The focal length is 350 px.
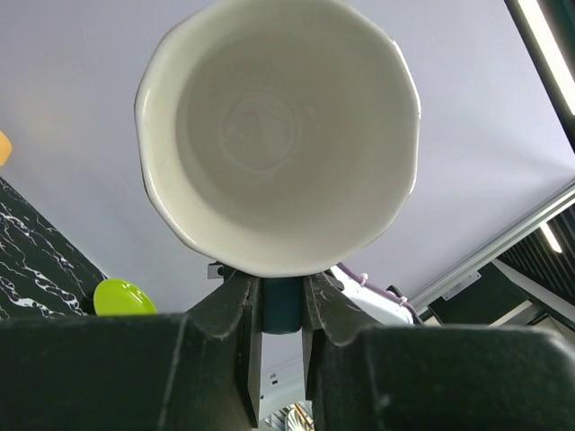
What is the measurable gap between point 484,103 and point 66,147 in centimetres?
84.9

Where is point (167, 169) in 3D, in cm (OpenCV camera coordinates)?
(-3.7, -1.5, 10.6)

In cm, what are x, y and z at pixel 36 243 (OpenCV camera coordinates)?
(-43.3, 4.3, 59.4)

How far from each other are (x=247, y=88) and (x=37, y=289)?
22.99 inches

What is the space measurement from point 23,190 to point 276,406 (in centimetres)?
60.3

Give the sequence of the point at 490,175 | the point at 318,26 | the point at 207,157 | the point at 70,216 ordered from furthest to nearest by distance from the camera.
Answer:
the point at 490,175 → the point at 70,216 → the point at 207,157 → the point at 318,26

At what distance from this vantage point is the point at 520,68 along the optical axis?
2.301 ft

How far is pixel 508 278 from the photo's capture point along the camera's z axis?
877mm

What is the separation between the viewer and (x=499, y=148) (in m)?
0.750

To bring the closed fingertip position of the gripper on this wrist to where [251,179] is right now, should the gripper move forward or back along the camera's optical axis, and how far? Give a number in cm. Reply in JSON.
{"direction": "back", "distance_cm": 2.4}

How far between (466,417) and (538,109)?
90.4 cm

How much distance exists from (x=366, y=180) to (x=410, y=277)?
2.539ft

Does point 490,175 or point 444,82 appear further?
point 490,175

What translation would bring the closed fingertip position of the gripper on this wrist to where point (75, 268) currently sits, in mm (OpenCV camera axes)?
(-388, 71, 486)

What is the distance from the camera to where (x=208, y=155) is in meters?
0.119

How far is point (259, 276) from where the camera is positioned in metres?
0.112

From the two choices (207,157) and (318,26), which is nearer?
(318,26)

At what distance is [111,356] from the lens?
0.103 ft

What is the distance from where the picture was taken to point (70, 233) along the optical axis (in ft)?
2.282

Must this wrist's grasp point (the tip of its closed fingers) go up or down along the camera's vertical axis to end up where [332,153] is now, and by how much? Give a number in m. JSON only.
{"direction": "up", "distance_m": 0.042}

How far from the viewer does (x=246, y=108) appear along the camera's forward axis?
0.118 meters

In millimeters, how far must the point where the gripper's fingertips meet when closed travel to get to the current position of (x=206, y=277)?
672

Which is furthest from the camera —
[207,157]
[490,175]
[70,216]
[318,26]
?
[490,175]

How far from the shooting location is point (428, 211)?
2.559 ft

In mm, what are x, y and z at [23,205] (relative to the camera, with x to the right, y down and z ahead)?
(-480, -25, 627)

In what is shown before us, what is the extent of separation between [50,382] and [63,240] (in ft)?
2.446
